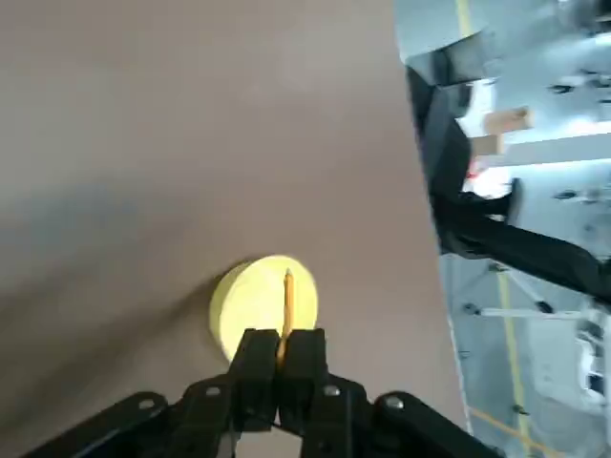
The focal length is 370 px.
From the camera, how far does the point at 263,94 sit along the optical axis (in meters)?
0.40

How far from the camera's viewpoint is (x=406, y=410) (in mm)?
97

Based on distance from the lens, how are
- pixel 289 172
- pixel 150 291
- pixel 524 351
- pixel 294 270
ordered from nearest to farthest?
pixel 150 291 < pixel 294 270 < pixel 289 172 < pixel 524 351

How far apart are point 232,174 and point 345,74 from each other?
0.22 meters

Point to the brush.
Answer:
[287, 303]

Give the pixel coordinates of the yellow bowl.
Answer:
[246, 303]

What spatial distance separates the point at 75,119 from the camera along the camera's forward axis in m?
0.29

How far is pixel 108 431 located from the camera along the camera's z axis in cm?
8.8

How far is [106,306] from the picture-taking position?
30.6cm

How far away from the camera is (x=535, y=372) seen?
2.30m

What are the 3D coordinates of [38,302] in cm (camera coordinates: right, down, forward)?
(-20.3, 5.3, 27.5)

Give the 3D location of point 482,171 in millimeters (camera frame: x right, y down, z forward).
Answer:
(974, -346, 2055)

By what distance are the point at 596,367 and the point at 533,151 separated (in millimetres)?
1372

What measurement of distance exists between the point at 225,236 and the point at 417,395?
0.47 metres

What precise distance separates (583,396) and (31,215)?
2.79m

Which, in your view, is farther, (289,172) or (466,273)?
(466,273)

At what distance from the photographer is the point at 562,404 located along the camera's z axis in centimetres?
228.6

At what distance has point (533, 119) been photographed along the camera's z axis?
6.557ft

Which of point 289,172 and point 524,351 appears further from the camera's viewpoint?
point 524,351
